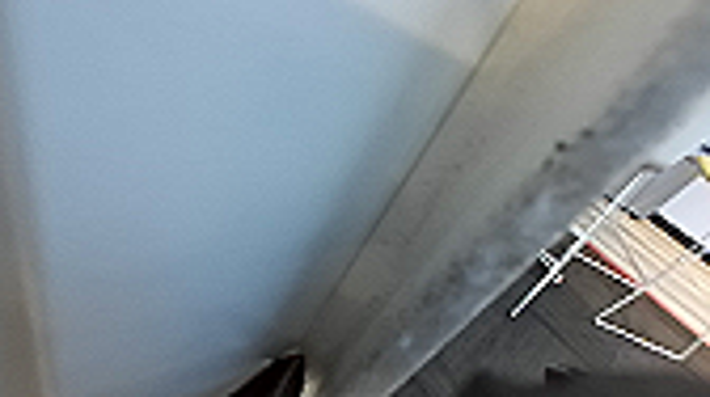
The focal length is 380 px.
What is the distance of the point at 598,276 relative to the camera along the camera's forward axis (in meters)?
2.160

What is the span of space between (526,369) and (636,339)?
0.832 metres

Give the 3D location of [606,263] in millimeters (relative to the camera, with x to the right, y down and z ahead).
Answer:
(1576, 340, 2317)

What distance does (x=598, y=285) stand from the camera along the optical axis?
209.8 cm

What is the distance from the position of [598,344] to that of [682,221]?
2.040 m

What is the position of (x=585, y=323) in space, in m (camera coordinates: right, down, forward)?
(1.121, 0.546, 1.796)

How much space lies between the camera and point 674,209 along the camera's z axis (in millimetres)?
3048

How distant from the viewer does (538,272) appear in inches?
75.25

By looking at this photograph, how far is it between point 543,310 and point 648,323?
741 millimetres

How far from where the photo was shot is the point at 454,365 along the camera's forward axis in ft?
4.407

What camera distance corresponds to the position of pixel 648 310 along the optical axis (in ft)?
6.858

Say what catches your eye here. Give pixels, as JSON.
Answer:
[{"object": "flat door panel", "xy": [192, 179]}]

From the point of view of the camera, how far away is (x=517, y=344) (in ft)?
5.025

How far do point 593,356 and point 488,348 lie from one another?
573 millimetres

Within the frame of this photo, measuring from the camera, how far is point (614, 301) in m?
2.028
